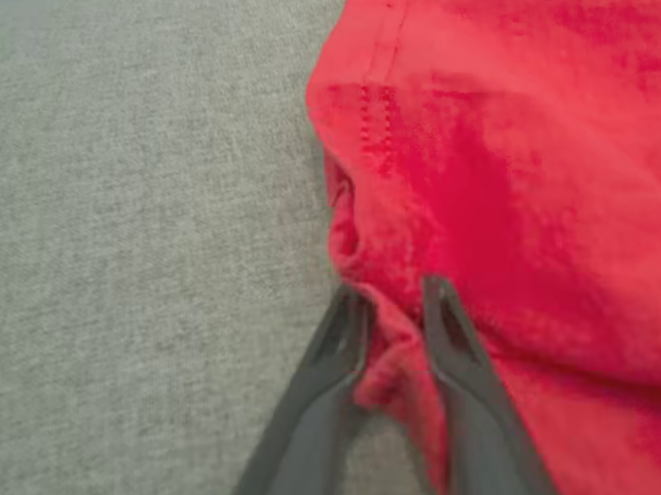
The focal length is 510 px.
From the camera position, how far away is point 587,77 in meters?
0.139

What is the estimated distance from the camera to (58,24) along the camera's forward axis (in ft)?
0.648

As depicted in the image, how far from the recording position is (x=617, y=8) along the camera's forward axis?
0.474 feet

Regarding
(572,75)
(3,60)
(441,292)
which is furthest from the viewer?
(3,60)

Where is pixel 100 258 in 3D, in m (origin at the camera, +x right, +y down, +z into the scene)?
(-0.054, 0.003, 0.122)

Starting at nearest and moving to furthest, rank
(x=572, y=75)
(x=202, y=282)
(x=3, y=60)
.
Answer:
(x=202, y=282) < (x=572, y=75) < (x=3, y=60)

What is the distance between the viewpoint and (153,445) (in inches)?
3.71

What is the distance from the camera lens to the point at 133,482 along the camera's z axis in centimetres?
9.1

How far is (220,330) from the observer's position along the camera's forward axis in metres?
0.107

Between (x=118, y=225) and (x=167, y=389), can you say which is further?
(x=118, y=225)

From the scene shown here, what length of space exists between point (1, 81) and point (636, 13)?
20.4cm

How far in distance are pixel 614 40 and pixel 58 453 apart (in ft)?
0.571

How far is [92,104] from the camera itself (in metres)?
0.162

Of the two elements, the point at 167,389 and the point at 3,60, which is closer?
the point at 167,389

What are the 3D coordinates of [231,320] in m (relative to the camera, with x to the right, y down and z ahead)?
(-0.021, 0.016, 0.108)

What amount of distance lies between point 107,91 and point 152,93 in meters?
0.016

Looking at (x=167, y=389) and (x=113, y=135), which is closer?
(x=167, y=389)

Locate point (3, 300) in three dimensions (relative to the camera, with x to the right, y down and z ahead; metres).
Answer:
(-0.074, 0.012, 0.118)

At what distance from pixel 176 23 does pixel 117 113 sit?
53 millimetres

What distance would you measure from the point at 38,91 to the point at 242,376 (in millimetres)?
128

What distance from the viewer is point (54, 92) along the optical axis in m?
0.168

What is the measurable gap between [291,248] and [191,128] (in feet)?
0.182

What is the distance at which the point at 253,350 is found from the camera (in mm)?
103
